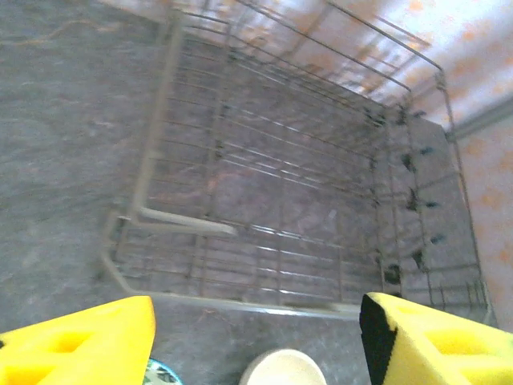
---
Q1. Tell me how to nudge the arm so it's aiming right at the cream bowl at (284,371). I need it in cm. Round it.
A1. To aim the arm at the cream bowl at (284,371), jog it 4 cm right and 30 cm down.

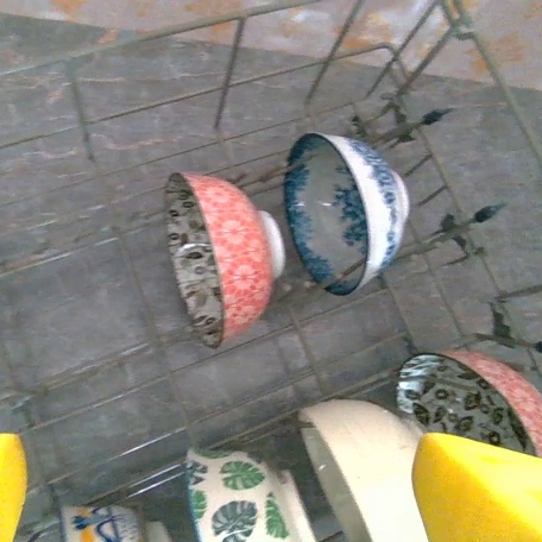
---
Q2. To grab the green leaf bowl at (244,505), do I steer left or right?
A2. The green leaf bowl at (244,505) is positioned to the gripper's right.

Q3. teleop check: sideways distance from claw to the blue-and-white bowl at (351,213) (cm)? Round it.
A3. The left-right offset of the blue-and-white bowl at (351,213) with respect to the end effector is 11 cm right.

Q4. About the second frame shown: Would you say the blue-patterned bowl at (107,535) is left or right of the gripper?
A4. To bring the tool in line with the blue-patterned bowl at (107,535), nudge it left.

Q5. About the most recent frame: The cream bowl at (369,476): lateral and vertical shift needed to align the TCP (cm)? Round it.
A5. To face the cream bowl at (369,476) head-on, the hand should translate 8 cm right and 13 cm down.

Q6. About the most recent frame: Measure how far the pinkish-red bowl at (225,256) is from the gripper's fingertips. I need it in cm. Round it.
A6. The gap from the gripper tips to the pinkish-red bowl at (225,256) is around 17 cm.

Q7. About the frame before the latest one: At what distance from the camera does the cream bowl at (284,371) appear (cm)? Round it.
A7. Seen from the camera, the cream bowl at (284,371) lies at a depth of 39 cm.

